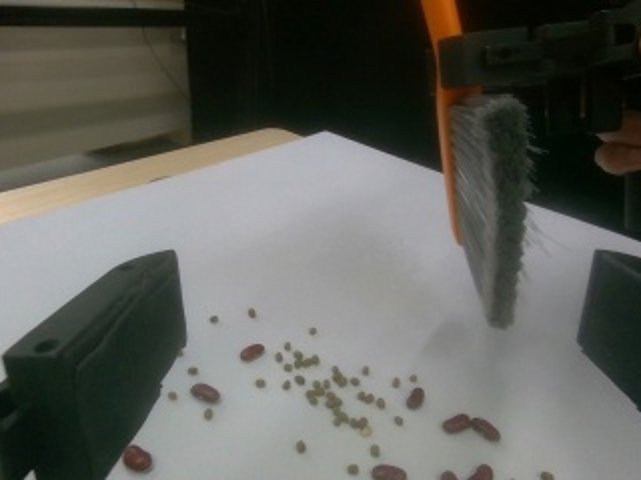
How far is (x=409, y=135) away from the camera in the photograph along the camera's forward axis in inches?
39.73

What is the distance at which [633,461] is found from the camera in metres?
0.221

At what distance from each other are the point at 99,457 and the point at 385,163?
1.706 feet

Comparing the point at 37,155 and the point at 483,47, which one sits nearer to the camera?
the point at 483,47

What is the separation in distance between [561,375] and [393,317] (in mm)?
112

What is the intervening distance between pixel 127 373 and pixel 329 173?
0.452 metres

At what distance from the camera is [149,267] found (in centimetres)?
8.2

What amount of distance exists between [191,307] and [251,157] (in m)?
0.273

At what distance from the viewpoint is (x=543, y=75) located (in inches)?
7.56

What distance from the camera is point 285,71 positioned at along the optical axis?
1325mm

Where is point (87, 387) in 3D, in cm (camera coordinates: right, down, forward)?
(-3.2, 2.0, 6.1)

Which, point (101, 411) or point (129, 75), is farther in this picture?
point (129, 75)

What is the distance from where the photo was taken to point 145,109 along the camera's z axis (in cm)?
152.4

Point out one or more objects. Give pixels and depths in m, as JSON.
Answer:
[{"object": "beans", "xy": [331, 403], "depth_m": 0.235}]

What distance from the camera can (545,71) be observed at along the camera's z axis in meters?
0.190

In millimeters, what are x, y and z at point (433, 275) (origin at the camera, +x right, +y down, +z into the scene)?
(93, 29, 352)

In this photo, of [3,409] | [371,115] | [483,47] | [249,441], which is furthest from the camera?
[371,115]

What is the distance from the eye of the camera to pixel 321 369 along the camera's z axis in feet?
0.844
